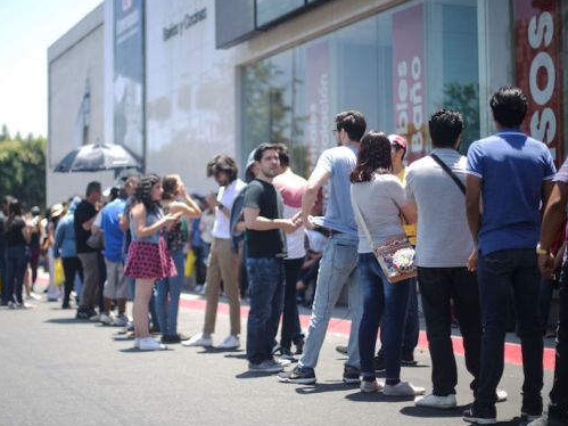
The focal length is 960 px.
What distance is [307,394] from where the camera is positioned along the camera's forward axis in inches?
281

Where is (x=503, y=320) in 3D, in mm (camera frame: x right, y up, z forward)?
(1327, -651, 5830)

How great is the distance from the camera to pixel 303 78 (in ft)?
64.3

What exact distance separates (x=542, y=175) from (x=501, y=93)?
565mm

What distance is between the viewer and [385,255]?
686cm

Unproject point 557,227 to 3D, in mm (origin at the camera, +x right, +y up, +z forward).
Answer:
(1550, -81, 5493)

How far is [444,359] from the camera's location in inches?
249

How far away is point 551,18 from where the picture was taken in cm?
1226

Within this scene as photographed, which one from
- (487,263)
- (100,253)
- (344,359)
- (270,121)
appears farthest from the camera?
(270,121)

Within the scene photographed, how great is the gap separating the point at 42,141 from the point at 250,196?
64.1m

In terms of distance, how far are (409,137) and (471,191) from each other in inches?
382

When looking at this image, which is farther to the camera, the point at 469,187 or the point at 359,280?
the point at 359,280

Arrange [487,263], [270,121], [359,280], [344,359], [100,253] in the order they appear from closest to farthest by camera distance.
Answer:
[487,263] → [359,280] → [344,359] → [100,253] → [270,121]

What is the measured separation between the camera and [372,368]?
23.3 feet

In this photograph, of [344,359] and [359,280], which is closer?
[359,280]

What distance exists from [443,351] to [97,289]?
351 inches

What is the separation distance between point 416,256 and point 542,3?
7040 millimetres

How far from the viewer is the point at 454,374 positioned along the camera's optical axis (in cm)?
640

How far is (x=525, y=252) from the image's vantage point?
576 centimetres

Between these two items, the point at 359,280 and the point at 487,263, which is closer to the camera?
the point at 487,263

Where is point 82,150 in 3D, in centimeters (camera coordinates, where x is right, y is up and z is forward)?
(-485, 150, 2287)

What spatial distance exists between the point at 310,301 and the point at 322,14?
589cm

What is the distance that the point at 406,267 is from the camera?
267 inches
